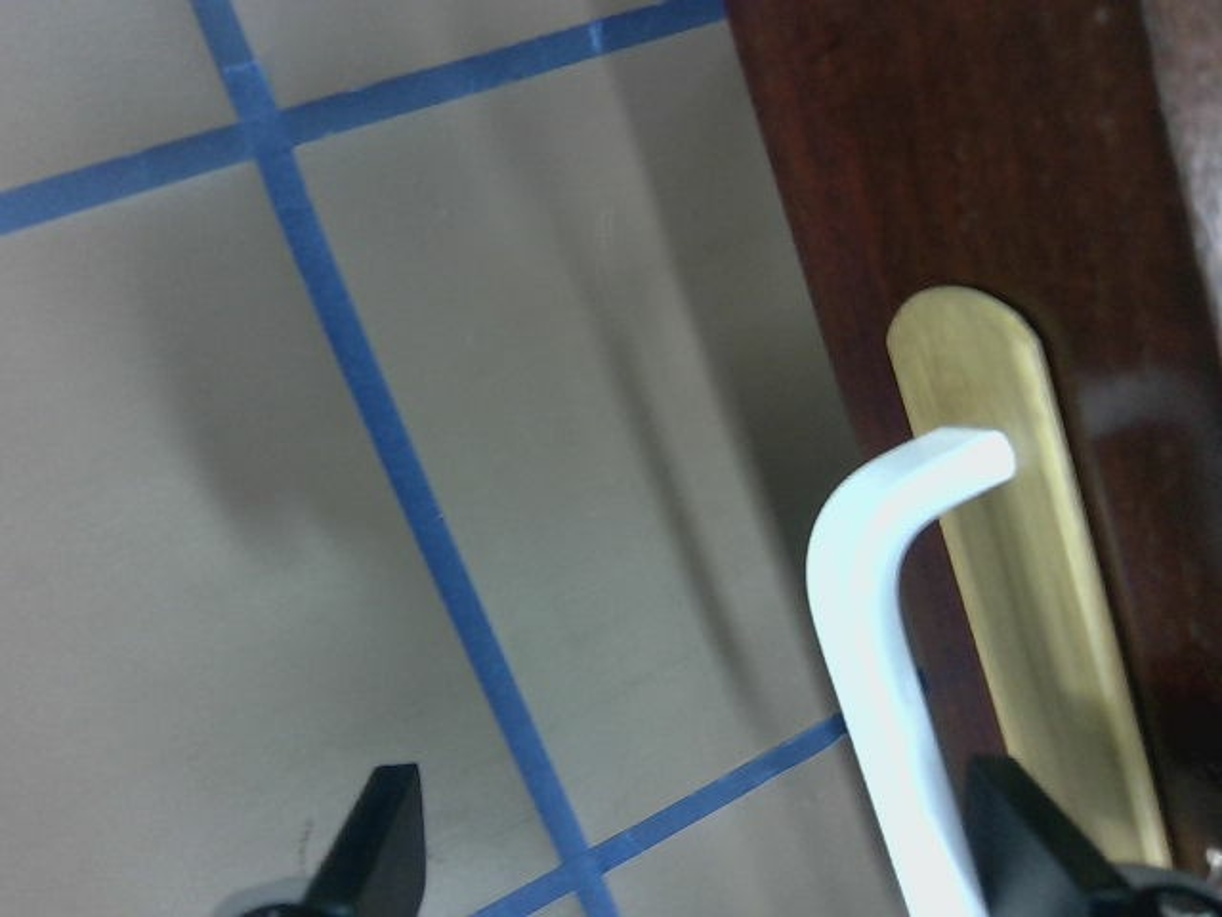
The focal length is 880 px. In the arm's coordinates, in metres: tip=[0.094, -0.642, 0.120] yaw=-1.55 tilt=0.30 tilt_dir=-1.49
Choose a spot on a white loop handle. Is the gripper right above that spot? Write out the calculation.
White loop handle: pixel (936, 472)
Where the gripper would land: (541, 612)
Gap right in the image ≈ 0.031 m
Gap up in the image ≈ 0.057 m
Image right, in the arm's axes = (cos(yaw), sin(yaw)) = (cos(-1.55), sin(-1.55)) = (0.021, -1.000)
Image up, in the arm's axes = (-sin(yaw), cos(yaw)) = (1.000, 0.021)
Move = gap right × image right + gap up × image up = 0.031 × (0.021, -1.000) + 0.057 × (1.000, 0.021) = (0.058, -0.030) m
New position = tip + move = (0.094, -0.642) + (0.058, -0.030) = (0.152, -0.672) m
Length of the move = √(0.058² + (-0.030)²) = 0.065 m
Lined up (within 0.02 m)? 0.065 ≥ 0.02, so no
